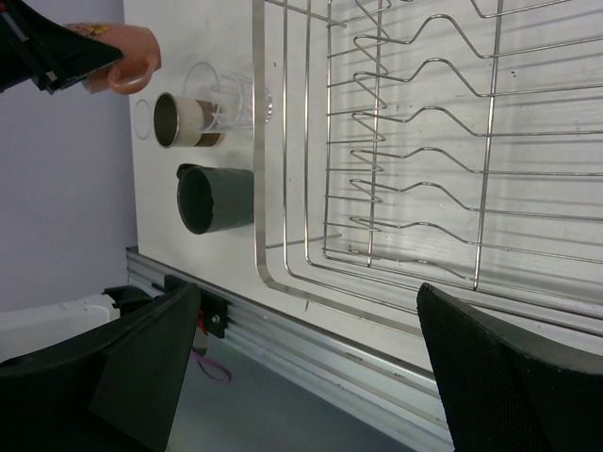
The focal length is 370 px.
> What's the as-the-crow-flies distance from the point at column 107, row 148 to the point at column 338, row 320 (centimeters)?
Just about 65.6 centimeters.
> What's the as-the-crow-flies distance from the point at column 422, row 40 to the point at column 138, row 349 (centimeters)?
Just about 36.0 centimeters.
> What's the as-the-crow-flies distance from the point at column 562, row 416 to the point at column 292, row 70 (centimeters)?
Just about 46.3 centimeters.
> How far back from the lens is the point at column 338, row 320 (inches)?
Maybe 18.1 inches.
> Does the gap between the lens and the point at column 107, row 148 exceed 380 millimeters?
yes
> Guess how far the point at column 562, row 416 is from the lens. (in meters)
About 0.061 meters from the camera.
